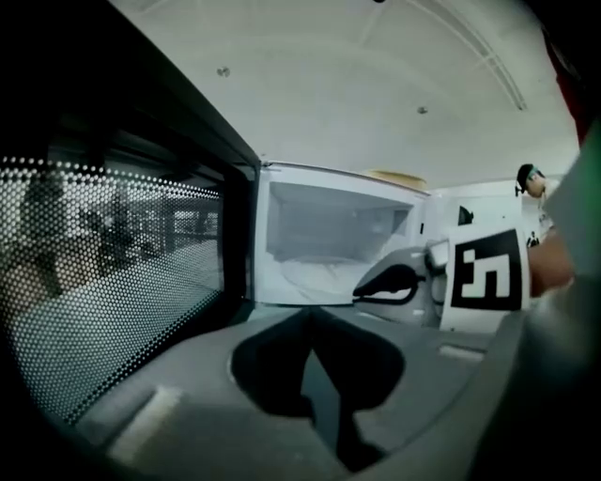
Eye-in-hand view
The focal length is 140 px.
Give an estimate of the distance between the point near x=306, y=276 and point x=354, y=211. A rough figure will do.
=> Approximately 31 centimetres.
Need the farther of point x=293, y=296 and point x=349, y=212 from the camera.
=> Point x=349, y=212.
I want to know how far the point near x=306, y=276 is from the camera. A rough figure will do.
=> Approximately 30 centimetres.
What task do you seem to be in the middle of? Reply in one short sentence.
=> I seem to be using two grippers to do something at an open microwave, perhaps loading, unloading or closing it.
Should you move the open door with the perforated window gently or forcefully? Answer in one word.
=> Gently
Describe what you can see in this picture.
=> Your wrist camera shows dark gripper fingers in front of an open microwave with a mesh-windowed door on the left, another gripper with a black-and-white square marker on the right, and a person in the background.
